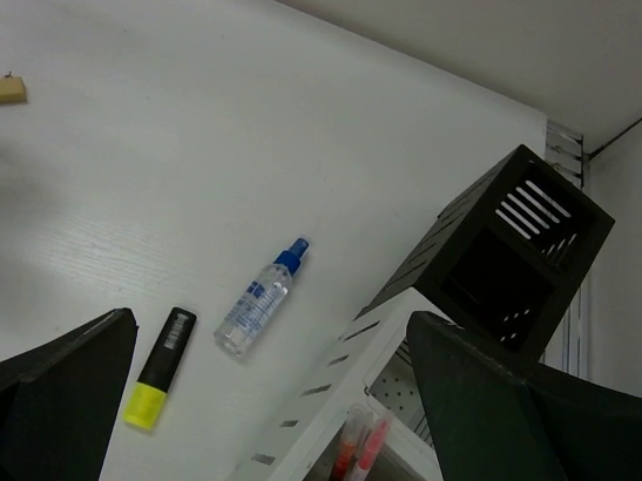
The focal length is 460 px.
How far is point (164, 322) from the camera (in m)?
0.42
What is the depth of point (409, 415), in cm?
40.9
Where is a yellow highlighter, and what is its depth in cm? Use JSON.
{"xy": [156, 377], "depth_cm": 38.6}
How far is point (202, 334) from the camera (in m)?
0.42
